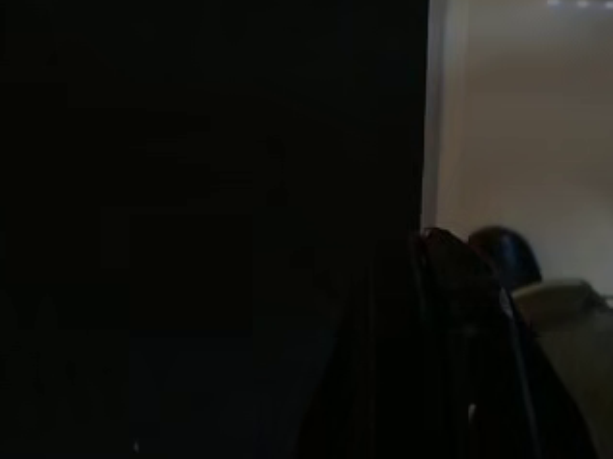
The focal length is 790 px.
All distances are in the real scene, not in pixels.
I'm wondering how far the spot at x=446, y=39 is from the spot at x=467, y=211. 0.134 m
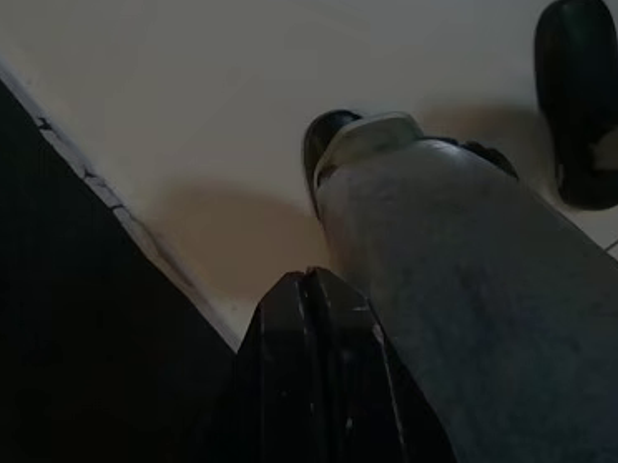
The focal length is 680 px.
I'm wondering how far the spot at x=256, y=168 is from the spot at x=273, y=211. 0.040 m
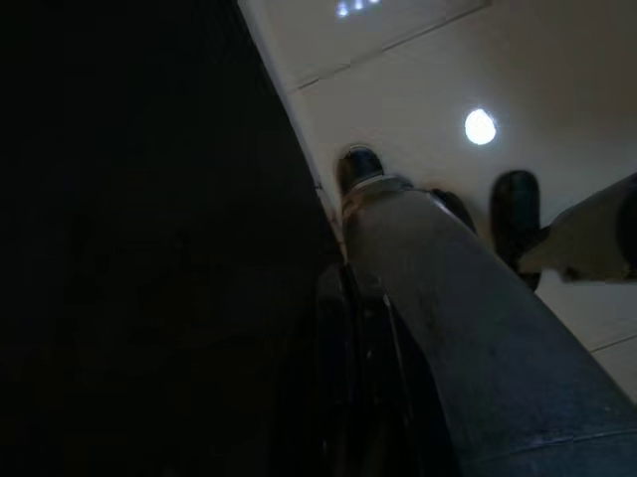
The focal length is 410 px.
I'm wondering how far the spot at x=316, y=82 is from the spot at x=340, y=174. 0.133 m
